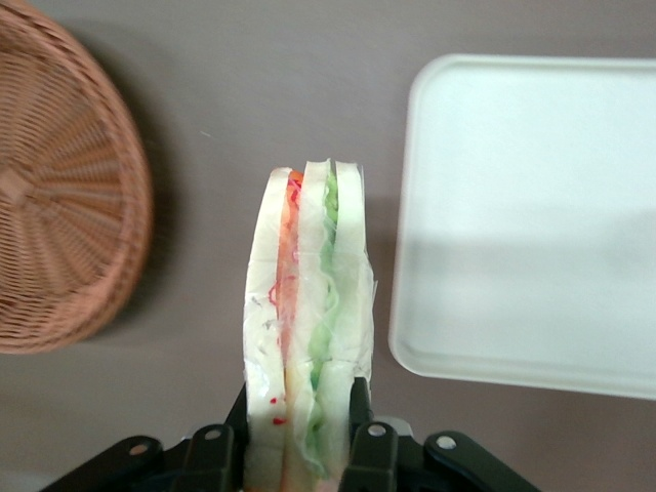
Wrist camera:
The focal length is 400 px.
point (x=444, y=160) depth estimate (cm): 32
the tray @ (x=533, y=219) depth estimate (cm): 32
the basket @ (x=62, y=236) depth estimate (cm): 36
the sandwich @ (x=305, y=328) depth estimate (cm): 15
